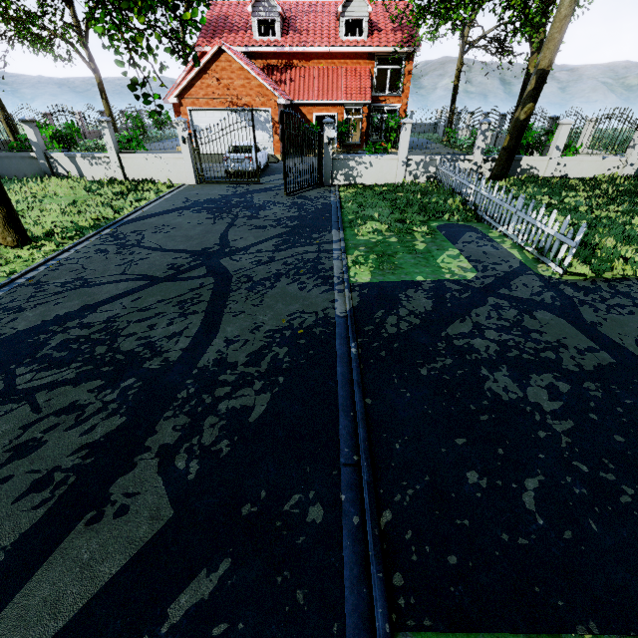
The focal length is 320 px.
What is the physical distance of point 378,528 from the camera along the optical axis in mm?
2797

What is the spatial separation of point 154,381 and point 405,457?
3.33m

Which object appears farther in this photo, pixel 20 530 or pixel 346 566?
pixel 20 530

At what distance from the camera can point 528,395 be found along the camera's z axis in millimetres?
3996

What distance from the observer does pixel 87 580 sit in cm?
251

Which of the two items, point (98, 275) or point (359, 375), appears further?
point (98, 275)

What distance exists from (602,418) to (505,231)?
21.1ft

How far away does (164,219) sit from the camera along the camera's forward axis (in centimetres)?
1027

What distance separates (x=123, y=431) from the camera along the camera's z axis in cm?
365

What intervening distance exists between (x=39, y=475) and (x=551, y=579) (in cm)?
470

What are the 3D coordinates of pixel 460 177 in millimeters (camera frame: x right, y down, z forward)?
(5216, -5216, 11797)

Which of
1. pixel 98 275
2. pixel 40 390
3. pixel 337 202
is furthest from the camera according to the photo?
pixel 337 202

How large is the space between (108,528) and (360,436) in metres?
2.50

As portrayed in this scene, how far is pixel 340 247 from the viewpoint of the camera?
841 cm

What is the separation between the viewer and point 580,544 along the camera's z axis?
2.65 m

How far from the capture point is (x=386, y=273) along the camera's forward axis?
23.0 feet

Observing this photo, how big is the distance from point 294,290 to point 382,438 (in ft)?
11.9

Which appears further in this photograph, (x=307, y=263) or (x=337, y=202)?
(x=337, y=202)

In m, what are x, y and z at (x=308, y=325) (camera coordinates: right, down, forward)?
(-0.18, 0.11, 5.43)

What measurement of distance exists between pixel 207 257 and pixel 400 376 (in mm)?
5575

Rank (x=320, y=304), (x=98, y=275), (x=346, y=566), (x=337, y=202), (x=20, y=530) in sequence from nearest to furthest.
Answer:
(x=346, y=566) → (x=20, y=530) → (x=320, y=304) → (x=98, y=275) → (x=337, y=202)

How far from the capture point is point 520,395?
4.00 metres

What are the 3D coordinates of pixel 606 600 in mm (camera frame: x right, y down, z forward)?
(2124, 2079, 2355)
